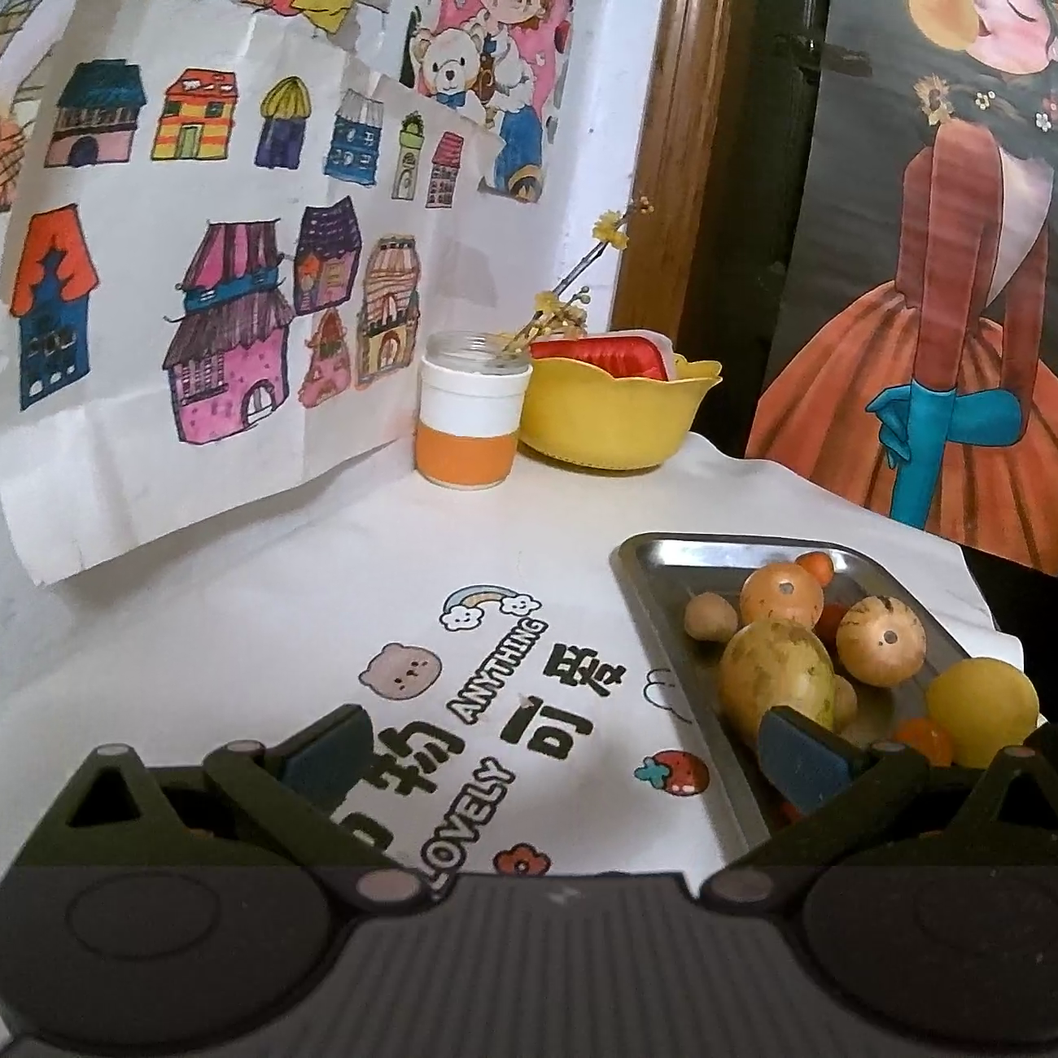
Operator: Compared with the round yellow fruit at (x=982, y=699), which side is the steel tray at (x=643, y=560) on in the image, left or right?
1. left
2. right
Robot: 1. left
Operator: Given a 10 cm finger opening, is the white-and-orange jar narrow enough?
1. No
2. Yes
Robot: 2. Yes
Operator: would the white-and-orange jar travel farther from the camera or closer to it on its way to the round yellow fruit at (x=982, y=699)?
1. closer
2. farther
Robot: 1. closer
